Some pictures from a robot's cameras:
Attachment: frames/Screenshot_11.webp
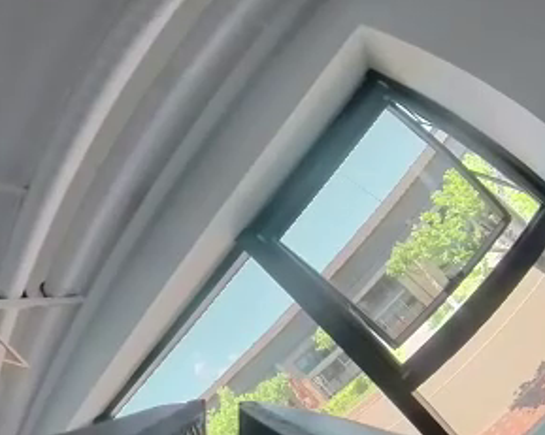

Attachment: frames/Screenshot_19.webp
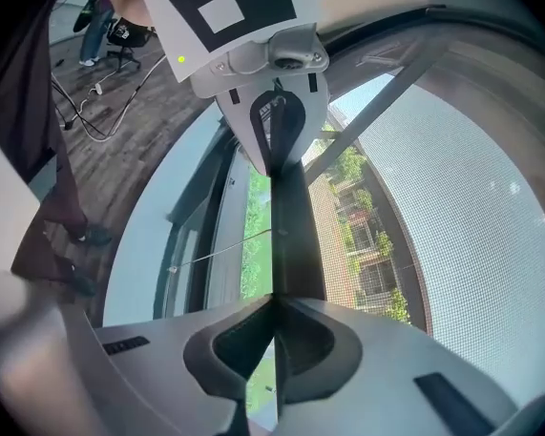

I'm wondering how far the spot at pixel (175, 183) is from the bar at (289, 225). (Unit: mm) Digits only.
1270
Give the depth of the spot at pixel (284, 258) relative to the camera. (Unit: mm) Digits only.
115
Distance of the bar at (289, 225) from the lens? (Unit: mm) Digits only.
126
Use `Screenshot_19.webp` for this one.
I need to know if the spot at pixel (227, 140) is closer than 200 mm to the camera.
no
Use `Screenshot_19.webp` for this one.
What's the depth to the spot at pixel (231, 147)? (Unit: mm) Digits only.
461
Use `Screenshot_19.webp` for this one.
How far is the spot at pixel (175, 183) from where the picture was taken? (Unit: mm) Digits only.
1055
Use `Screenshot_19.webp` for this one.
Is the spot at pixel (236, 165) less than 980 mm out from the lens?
yes
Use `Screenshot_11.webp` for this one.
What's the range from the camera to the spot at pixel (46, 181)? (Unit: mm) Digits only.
664
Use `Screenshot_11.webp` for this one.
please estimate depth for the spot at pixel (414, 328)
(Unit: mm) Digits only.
1010
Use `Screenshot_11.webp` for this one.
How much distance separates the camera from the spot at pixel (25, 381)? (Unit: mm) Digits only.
947
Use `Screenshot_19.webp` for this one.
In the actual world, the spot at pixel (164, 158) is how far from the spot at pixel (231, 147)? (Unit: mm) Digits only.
1024
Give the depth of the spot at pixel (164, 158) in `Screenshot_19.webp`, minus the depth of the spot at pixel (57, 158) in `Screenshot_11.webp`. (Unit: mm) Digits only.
390
